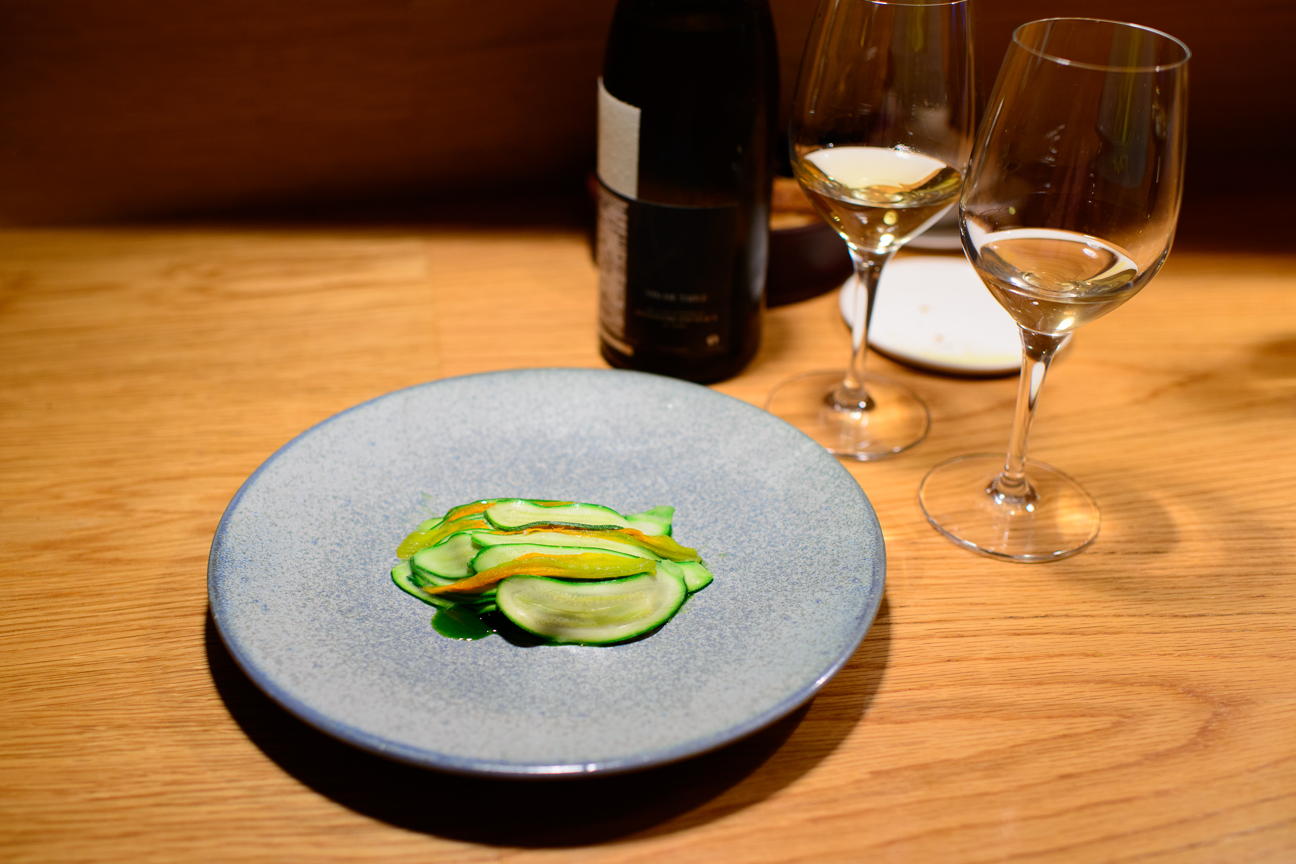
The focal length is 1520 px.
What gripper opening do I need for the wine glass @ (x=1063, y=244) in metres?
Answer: roughly 0.074 meters
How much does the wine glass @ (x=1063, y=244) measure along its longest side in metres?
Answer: I'd say 0.199 meters.
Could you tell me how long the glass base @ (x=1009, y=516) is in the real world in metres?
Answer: I'd say 0.078 meters.
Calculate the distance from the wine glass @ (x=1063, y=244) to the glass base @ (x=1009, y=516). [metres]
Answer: Around 0.138 meters, point to point.
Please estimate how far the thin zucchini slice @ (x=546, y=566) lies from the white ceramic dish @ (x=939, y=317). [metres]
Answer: It comes to 0.338 meters.
